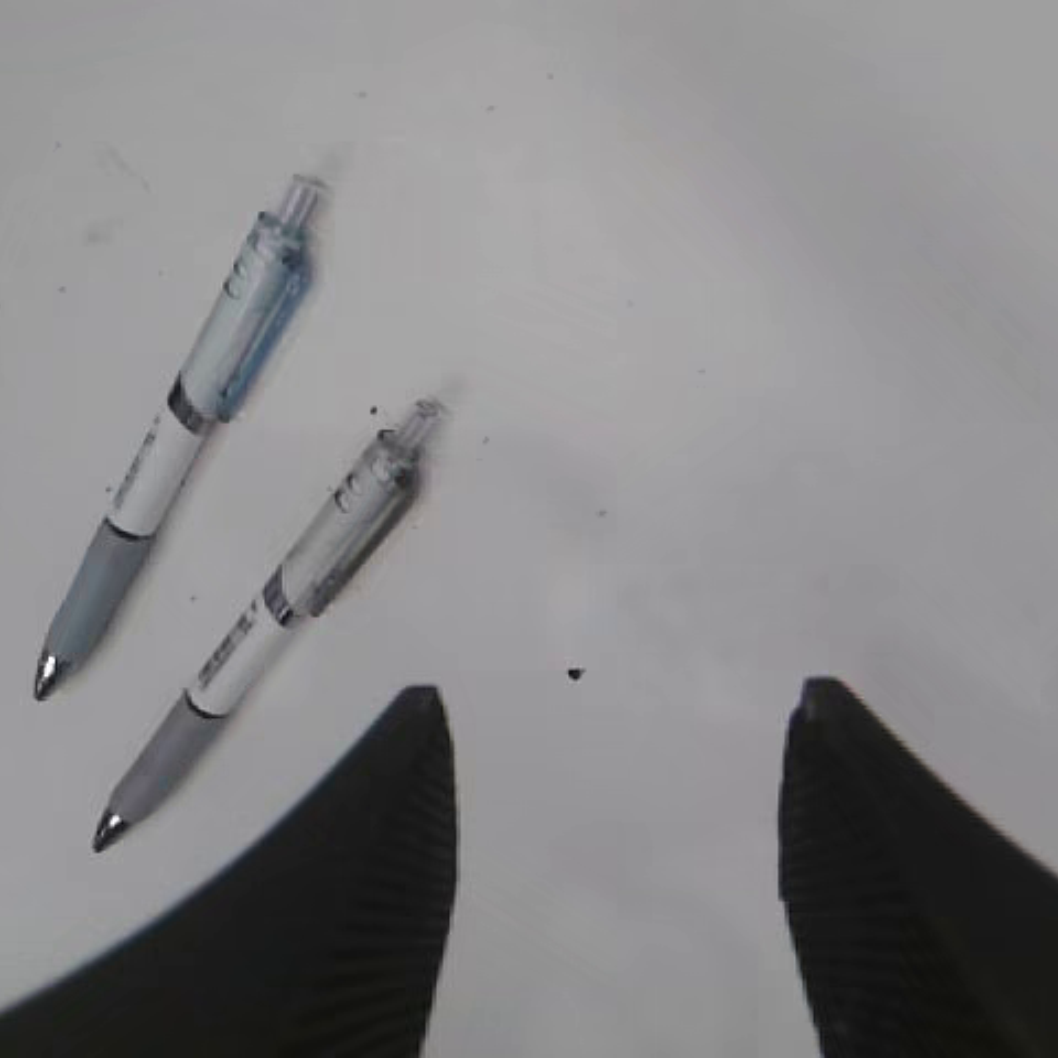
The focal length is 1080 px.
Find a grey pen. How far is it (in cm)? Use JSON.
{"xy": [267, 281], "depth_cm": 24.9}
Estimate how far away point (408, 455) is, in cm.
24.7
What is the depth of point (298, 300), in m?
0.251
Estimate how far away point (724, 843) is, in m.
0.251
